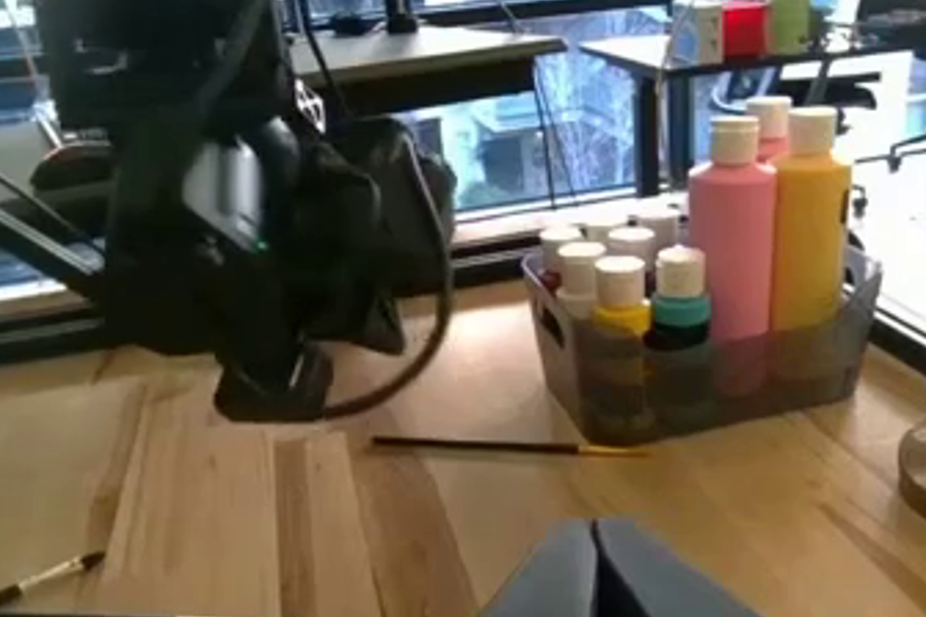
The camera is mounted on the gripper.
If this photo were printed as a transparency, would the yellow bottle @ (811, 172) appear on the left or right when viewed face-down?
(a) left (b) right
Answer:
(a) left
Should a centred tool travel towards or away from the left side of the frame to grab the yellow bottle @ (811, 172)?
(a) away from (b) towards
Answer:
(a) away from
